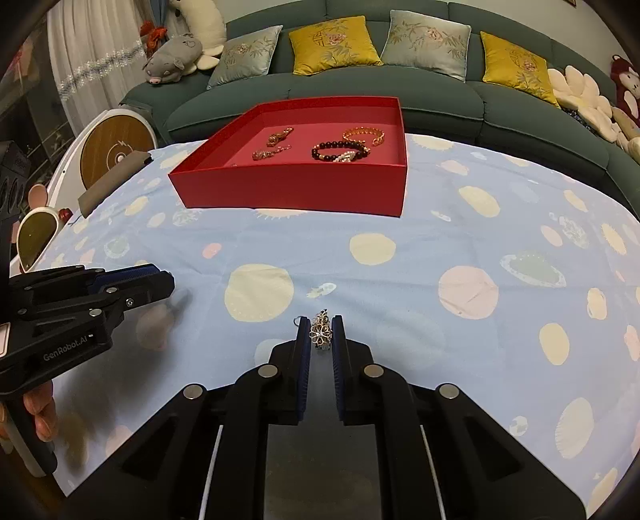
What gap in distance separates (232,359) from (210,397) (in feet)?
0.26

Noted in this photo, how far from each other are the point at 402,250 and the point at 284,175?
0.11 metres

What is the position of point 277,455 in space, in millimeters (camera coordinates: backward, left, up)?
(-98, 22, -103)

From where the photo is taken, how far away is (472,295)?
5.61 inches

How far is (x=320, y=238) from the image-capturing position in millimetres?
192

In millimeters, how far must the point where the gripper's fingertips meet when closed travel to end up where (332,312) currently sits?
23

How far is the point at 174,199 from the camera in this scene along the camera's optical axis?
27.5 centimetres

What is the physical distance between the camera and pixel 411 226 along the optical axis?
190mm

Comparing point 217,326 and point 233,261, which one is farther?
point 233,261

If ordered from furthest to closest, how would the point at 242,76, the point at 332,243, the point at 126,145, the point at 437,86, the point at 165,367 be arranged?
the point at 242,76 → the point at 126,145 → the point at 437,86 → the point at 332,243 → the point at 165,367

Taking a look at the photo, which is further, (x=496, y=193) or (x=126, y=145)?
(x=126, y=145)

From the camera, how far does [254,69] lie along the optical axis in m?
0.94

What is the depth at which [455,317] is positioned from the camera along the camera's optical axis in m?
0.14

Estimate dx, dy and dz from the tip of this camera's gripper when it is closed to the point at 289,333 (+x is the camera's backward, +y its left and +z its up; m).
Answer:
(-0.016, 0.020, -0.009)

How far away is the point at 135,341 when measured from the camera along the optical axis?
148 mm

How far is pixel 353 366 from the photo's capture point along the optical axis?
0.267 feet

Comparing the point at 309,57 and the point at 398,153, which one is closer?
the point at 398,153

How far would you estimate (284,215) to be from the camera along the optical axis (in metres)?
0.22

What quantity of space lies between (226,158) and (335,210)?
0.20 m

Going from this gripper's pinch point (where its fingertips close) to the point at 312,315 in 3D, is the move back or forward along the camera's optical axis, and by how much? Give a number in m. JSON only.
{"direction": "forward", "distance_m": 0.022}

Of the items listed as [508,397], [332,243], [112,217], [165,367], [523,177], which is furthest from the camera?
[112,217]

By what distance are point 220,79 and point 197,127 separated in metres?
0.41

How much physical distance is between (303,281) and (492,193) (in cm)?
21.5

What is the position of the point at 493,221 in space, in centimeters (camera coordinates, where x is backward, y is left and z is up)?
(-18.2, -15.8, 3.5)

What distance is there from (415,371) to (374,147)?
261 millimetres

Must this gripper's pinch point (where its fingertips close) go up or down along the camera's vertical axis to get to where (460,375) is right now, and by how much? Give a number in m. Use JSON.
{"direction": "down", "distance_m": 0.029}

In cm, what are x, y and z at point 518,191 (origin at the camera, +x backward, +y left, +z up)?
(-20.7, -22.7, 7.8)
